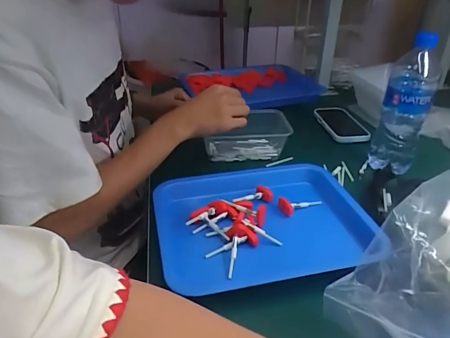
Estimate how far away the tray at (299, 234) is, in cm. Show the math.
Edge pixels: (163, 274), (389, 240)
Physical span: about 32.8 cm
Span in pixels = sqrt((389 - 163)^2 + (274 - 240)^2) = 229 px
Focal length: about 370 px
Depth = focal length * physical span / span in pixels = 370 * 32.8 / 229 = 53.0 cm
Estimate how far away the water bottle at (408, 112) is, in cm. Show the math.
Edge pixels: (428, 31), (392, 171)
Physical span: about 24.1 cm
Span in pixels = sqrt((428 - 392)^2 + (171 - 31)^2) = 145 px
Depth = focal length * physical span / span in pixels = 370 * 24.1 / 145 = 61.5 cm
